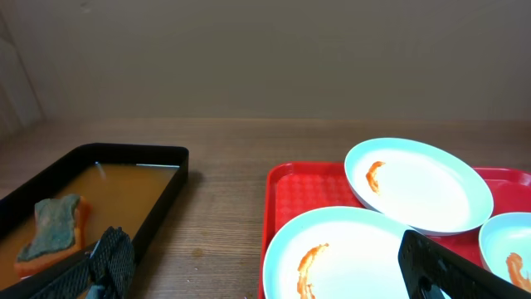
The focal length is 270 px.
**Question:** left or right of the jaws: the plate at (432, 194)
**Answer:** That's right.

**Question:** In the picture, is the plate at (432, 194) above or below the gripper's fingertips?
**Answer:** In the picture, the plate at (432, 194) is above the gripper's fingertips.

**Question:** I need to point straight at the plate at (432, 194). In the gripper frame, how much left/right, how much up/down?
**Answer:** Go 9.0 in right and 5.7 in down.

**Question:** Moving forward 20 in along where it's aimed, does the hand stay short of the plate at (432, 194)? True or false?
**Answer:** False

